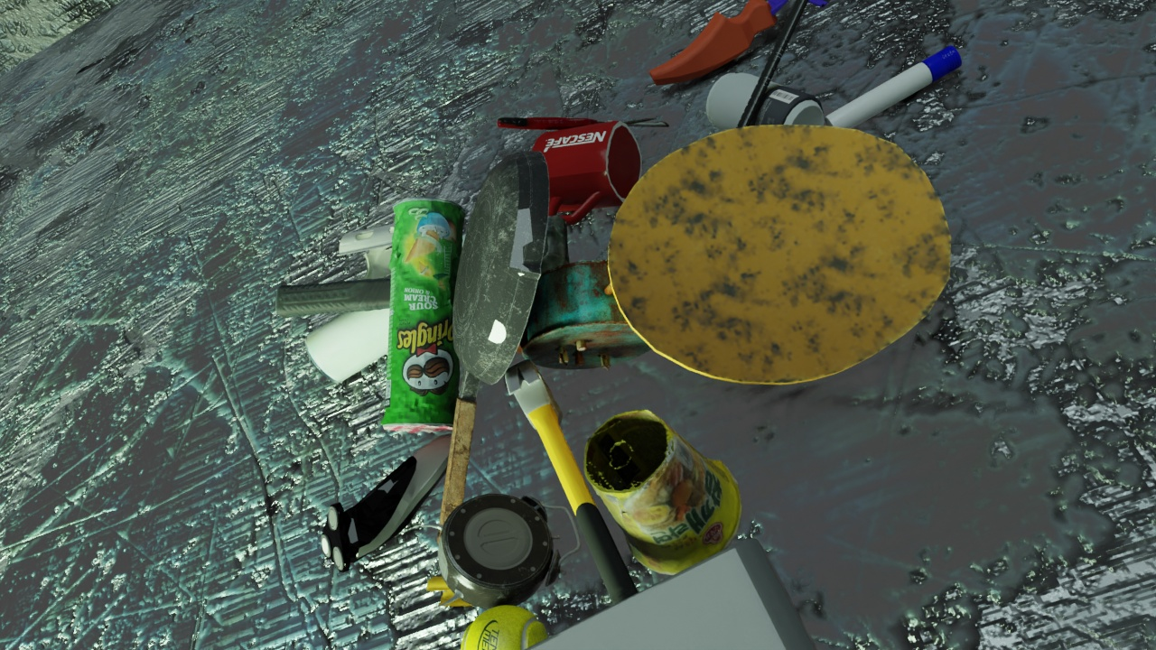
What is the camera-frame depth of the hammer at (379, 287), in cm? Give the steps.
Opposite edges: (276, 313), (566, 239)
Real size across the line of sight ≈ 31.2 cm
Apparent size = sqrt((566 - 276)^2 + (313 - 239)^2) = 299 px
Focal length ≈ 830 px
Distance from the camera = focal length * real size / apparent size = 830 * 31.2 / 299 = 86.6 cm
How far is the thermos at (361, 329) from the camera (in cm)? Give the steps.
Opposite edges: (349, 232), (344, 381)
Real size across the line of sight ≈ 16.4 cm
Apparent size = sqrt((349 - 344)^2 + (381 - 232)^2) = 149 px
Distance from the camera = focal length * real size / apparent size = 830 * 16.4 / 149 = 91.4 cm
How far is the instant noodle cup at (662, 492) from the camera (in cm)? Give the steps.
Opposite edges: (620, 414), (708, 558)
Real size across the line of sight ≈ 12.6 cm
Apparent size = sqrt((708 - 620)^2 + (558 - 414)^2) = 169 px
Distance from the camera = focal length * real size / apparent size = 830 * 12.6 / 169 = 61.9 cm
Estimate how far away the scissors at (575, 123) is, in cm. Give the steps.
Opposite edges: (496, 124), (669, 124)
Real size across the line of sight ≈ 20.0 cm
Apparent size = 669 - 496 = 173 px
Distance from the camera = focal length * real size / apparent size = 830 * 20.0 / 173 = 96.0 cm
